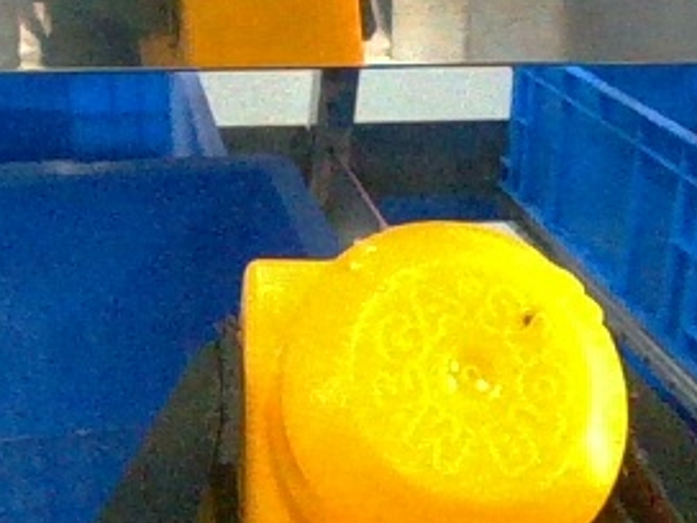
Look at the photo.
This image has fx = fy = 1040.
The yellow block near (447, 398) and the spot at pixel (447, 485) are 0.2 in apart.
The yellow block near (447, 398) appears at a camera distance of 2.8 in.
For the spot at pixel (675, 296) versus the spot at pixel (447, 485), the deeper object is the spot at pixel (675, 296).
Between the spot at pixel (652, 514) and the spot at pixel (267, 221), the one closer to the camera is the spot at pixel (652, 514).
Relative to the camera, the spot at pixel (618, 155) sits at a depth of 33.3 in.
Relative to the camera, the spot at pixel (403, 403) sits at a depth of 2.8 in.
